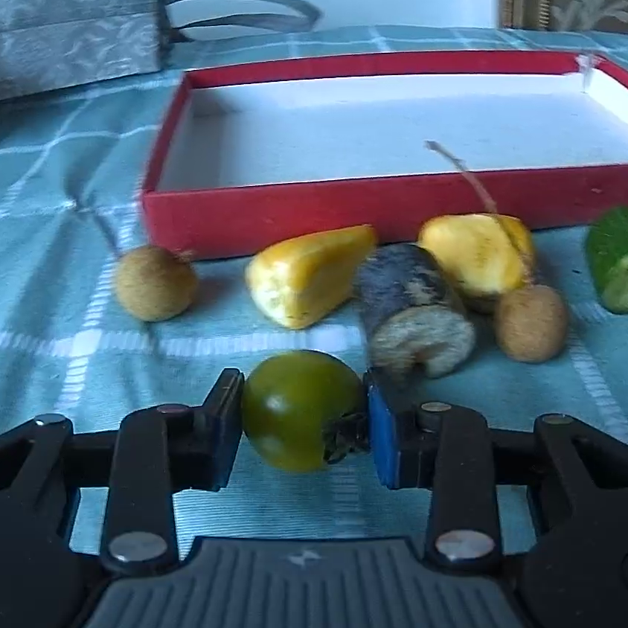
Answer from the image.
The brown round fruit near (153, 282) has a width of 3.0 centimeters.
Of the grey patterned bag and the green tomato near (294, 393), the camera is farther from the grey patterned bag.
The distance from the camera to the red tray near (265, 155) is 31.8 centimeters.
